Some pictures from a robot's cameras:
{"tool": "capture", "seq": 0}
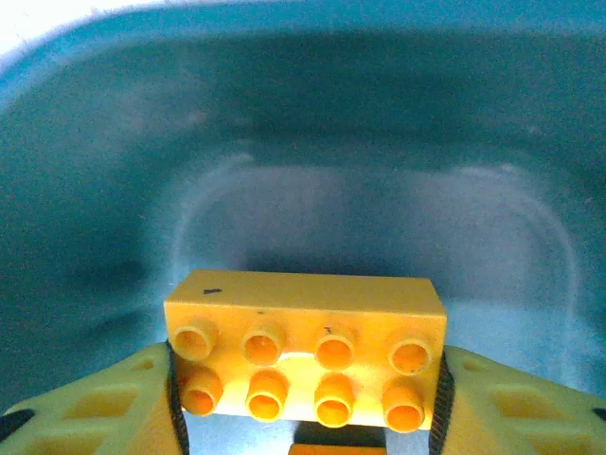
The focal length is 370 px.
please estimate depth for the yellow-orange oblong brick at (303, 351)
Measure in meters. about 0.086 m
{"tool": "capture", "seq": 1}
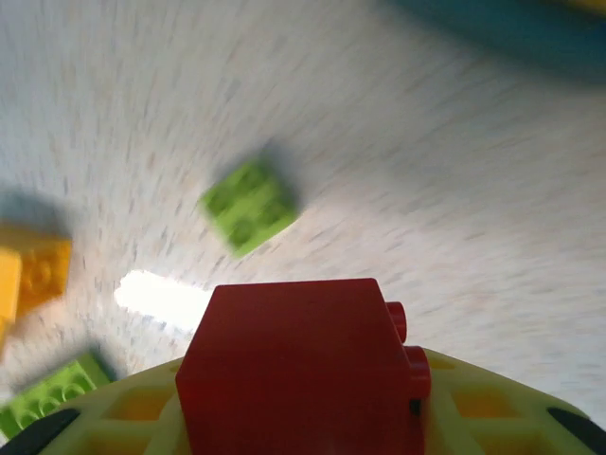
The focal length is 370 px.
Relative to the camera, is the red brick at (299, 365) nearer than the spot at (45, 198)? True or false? true
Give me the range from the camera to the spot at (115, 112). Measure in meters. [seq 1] about 0.173 m
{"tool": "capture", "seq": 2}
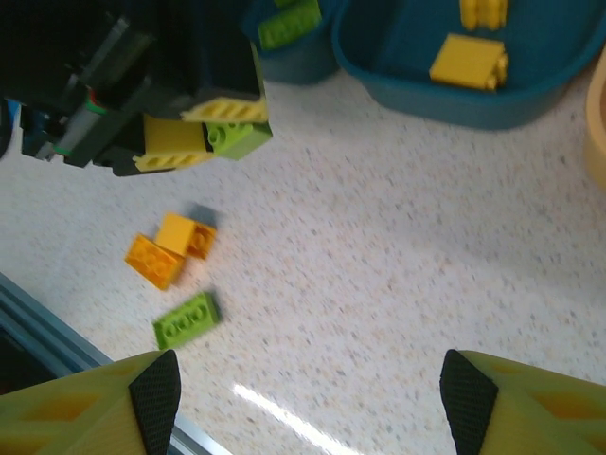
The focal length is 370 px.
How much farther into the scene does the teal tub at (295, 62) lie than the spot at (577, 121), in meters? about 0.051 m
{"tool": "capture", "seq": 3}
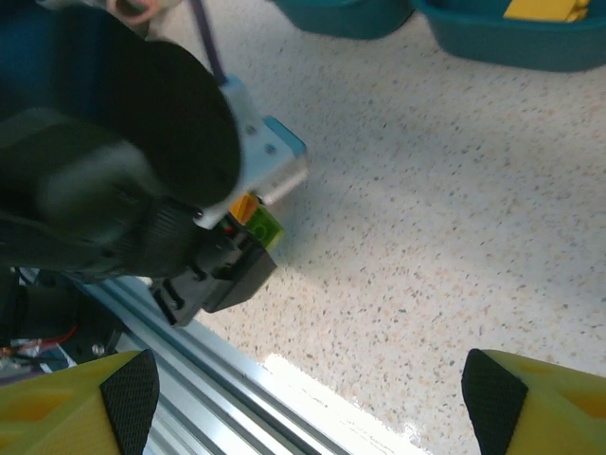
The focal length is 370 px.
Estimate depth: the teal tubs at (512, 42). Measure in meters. about 0.239 m
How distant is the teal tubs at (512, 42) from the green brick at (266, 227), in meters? about 0.210 m
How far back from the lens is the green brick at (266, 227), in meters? about 0.290 m
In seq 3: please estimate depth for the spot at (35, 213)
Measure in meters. about 0.117 m
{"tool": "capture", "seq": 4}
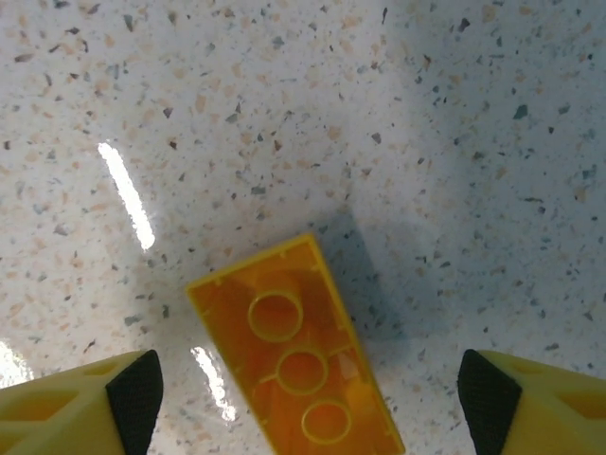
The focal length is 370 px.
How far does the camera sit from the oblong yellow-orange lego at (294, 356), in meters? about 0.092 m
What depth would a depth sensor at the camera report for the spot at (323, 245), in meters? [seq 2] about 0.300 m
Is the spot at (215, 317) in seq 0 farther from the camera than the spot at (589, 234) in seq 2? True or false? false
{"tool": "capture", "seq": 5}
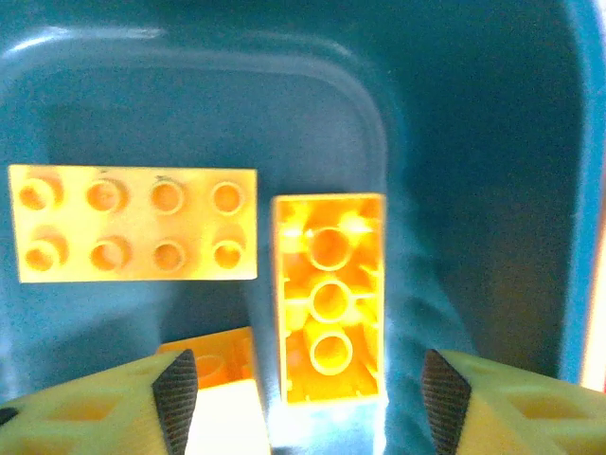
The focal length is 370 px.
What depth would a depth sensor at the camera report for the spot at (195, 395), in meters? about 0.098 m
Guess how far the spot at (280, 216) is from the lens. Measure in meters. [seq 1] about 0.155 m
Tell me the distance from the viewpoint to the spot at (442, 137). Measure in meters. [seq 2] about 0.280 m
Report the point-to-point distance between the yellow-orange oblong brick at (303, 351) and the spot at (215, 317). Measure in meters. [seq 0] about 0.022 m
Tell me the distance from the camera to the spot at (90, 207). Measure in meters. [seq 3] about 0.111 m
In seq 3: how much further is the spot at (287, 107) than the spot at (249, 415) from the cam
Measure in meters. about 0.058 m
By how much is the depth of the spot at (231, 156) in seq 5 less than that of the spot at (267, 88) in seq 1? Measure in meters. 0.046 m
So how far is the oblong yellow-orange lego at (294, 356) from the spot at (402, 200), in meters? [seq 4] about 0.051 m
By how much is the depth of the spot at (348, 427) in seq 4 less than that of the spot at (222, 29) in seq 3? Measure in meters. 0.365 m
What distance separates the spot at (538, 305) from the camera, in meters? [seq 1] about 0.171 m
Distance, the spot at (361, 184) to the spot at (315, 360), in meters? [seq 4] about 0.048 m
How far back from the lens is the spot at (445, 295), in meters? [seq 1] about 0.175 m
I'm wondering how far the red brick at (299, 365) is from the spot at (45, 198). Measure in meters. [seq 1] about 0.181 m
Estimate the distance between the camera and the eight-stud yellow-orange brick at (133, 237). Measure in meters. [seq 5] about 0.103 m
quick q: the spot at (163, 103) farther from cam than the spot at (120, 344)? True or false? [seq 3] false
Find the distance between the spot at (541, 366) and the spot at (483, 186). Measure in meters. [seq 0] about 0.057 m
